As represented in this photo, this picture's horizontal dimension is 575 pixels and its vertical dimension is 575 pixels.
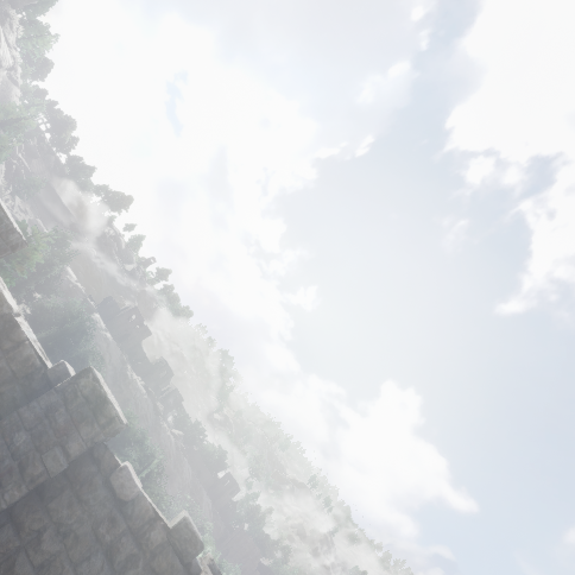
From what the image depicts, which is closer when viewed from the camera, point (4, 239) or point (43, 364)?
point (43, 364)

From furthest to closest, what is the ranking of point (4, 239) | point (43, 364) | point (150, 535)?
1. point (4, 239)
2. point (43, 364)
3. point (150, 535)

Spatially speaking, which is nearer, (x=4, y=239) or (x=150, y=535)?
(x=150, y=535)

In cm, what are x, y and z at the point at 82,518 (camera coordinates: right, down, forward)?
(-364, 405, 686)

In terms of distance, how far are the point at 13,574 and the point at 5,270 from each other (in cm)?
3035

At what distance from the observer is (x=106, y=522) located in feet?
22.8

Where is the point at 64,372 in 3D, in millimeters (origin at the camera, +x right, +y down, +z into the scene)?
(-4406, 1644, 7528)

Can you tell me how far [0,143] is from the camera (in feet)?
112

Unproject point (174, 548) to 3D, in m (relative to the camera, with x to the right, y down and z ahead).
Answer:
(-2.07, 4.67, 7.05)

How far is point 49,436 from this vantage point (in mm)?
6817

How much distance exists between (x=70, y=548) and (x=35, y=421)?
87.8 inches

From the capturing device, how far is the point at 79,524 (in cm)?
682

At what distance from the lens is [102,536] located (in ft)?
22.5

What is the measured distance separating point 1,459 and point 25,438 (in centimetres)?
42

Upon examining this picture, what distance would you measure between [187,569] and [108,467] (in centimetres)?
230

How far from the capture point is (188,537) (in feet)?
23.5

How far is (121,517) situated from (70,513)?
859 millimetres

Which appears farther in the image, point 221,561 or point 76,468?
point 221,561

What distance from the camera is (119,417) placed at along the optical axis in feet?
23.7

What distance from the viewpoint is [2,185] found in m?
76.0

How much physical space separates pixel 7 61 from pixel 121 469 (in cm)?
6640

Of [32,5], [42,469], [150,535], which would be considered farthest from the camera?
[32,5]

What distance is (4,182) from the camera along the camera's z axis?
75.9 m
